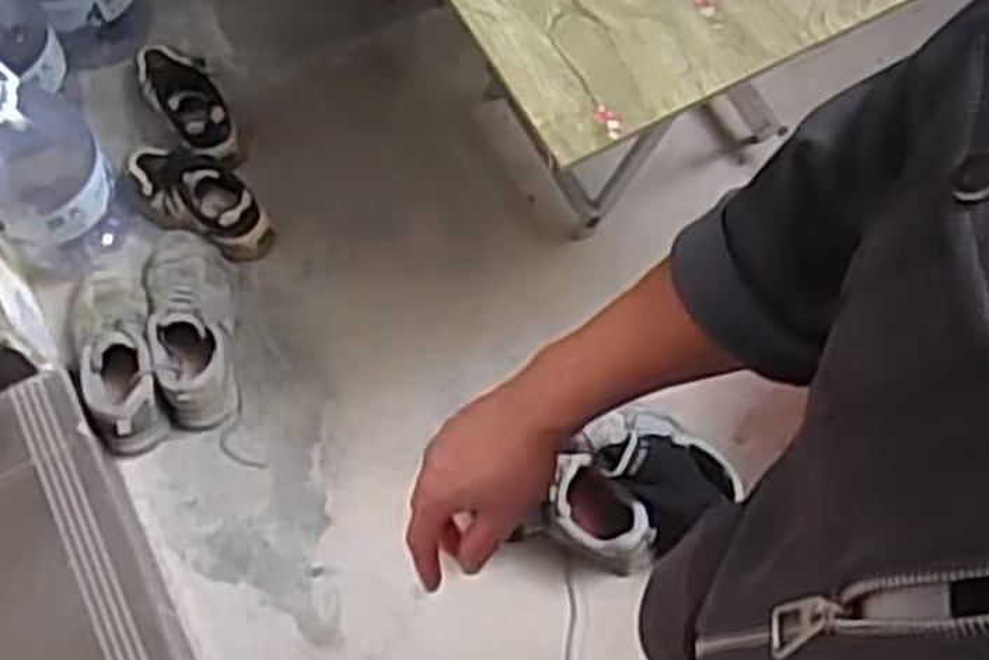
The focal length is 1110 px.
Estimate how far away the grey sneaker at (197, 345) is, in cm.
156.3
